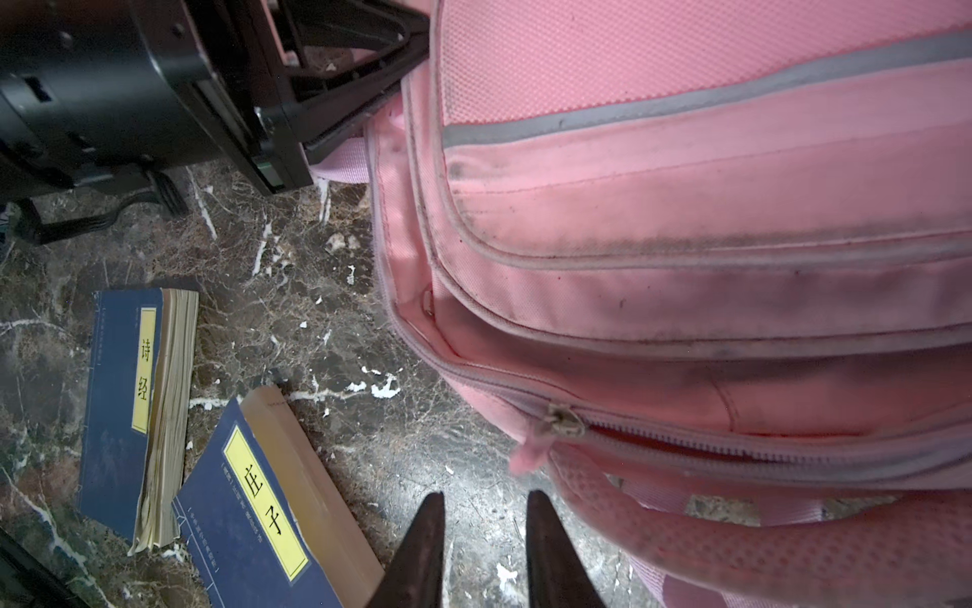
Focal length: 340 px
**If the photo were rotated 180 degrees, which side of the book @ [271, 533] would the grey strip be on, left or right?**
left

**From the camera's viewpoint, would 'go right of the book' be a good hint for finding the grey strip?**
yes

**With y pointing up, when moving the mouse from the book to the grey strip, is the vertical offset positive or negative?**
positive

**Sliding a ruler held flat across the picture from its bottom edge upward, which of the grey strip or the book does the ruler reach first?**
the book

